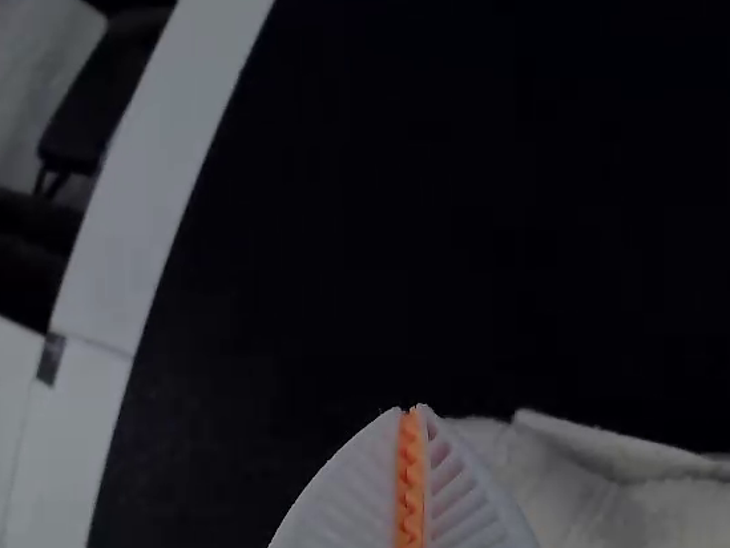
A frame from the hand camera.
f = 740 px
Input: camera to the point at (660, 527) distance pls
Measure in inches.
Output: About 8.4 inches.
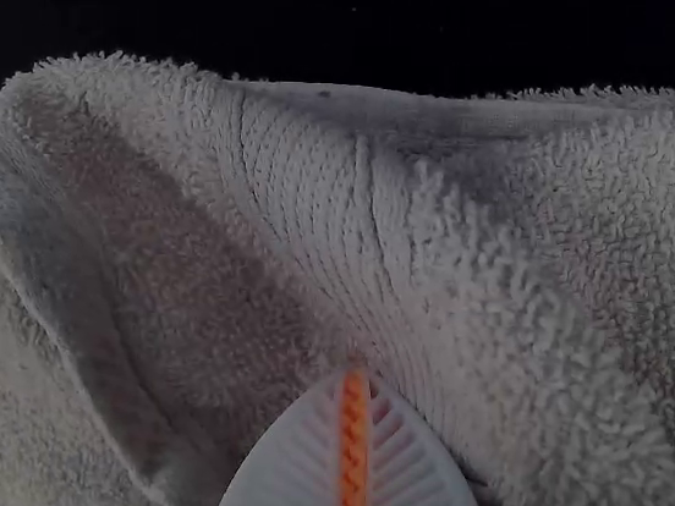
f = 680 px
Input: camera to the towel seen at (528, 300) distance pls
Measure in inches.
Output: About 3.8 inches.
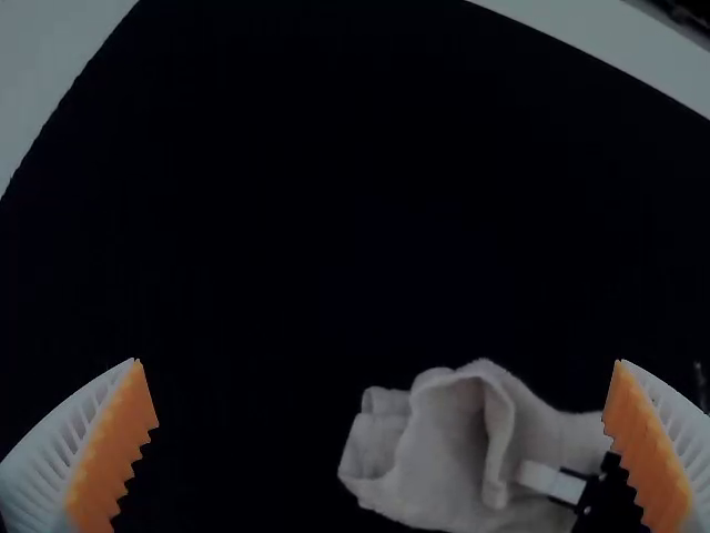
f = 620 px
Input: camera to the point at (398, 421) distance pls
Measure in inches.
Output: About 14.4 inches.
